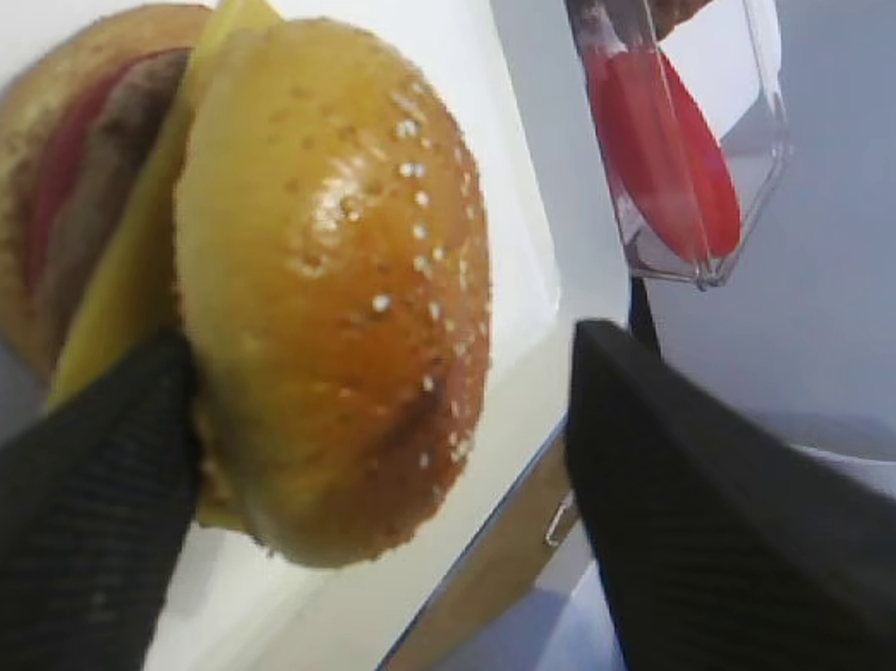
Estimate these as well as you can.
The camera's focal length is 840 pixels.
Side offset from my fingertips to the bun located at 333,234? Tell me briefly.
Probably 0.7 centimeters to the left.
